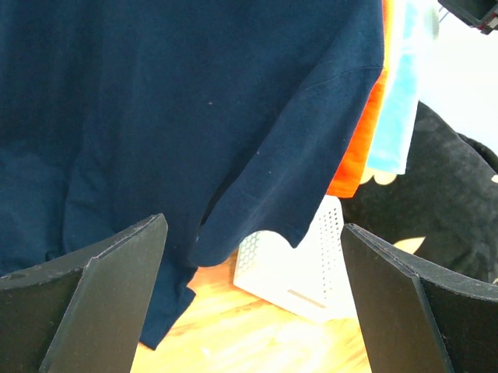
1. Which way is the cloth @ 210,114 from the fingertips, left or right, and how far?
left: 4.2 centimeters
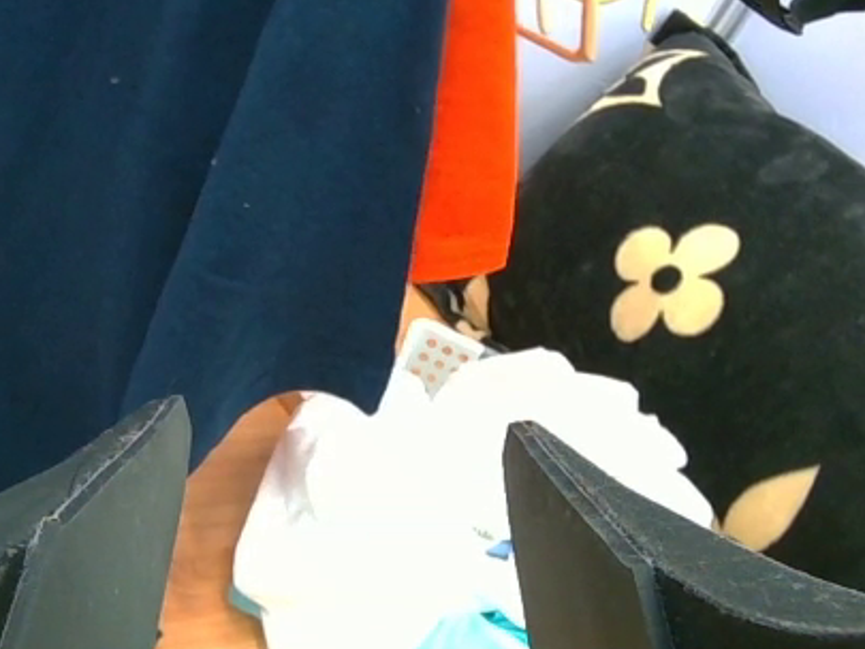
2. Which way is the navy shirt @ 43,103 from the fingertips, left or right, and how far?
left: 12.7 centimeters
